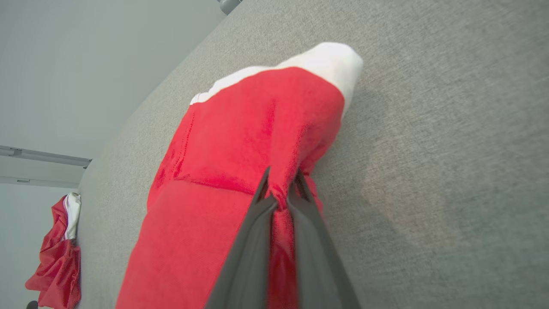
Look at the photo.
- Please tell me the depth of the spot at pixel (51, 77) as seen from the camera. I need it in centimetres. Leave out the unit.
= 57.2
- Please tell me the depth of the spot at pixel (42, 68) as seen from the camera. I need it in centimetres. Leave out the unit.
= 54.3
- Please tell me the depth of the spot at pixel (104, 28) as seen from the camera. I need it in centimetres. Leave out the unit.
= 51.0
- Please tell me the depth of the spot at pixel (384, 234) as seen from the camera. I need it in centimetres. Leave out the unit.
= 11.6
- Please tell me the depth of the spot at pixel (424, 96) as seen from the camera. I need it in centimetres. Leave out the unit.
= 11.7
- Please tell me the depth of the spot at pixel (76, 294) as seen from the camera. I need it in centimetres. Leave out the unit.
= 37.2
